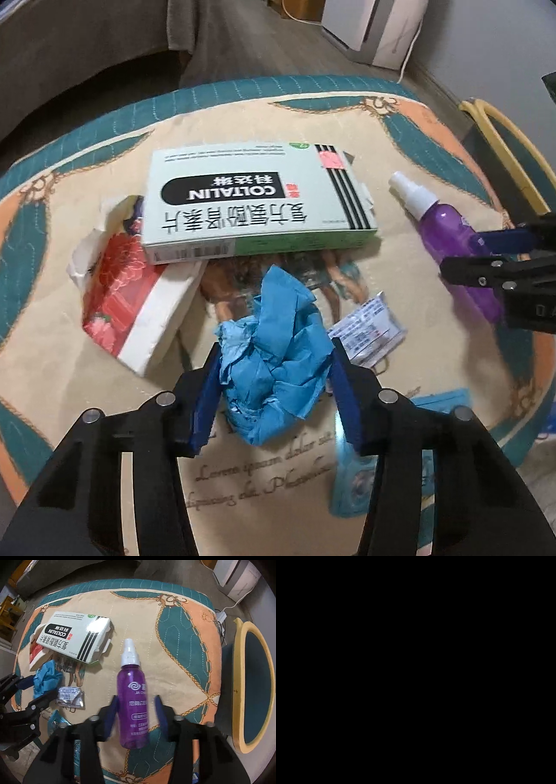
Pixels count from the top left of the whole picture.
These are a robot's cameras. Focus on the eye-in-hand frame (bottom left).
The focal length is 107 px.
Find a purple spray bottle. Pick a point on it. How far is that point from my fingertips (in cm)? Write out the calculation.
Where the fingertips would meet: pixel (137, 702), depth ~ 12.9 cm
Purple spray bottle: pixel (132, 697), depth ~ 10.1 cm
Forward = object depth - fingertip depth = 10.1 - 12.9 = -2.8 cm
Right of the fingertips ~ -0.5 cm
Down from the fingertips ~ -1.2 cm
Total distance = sqrt(forward**2 + right**2 + down**2) = sqrt((-2.8)**2 + (-0.5)**2 + (-1.2)**2) = 3.1 cm
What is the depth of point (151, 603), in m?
0.143
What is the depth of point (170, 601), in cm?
14.0
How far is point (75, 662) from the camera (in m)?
0.144
